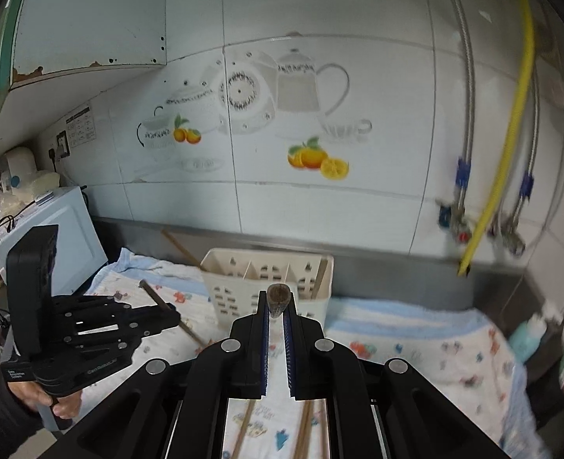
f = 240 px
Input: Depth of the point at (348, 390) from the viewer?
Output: That's 5.6 centimetres.
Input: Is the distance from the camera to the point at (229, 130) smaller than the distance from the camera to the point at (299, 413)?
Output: no
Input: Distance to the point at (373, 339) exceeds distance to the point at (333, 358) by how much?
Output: 30.3 centimetres behind.
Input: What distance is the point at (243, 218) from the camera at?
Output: Around 46.8 centimetres.
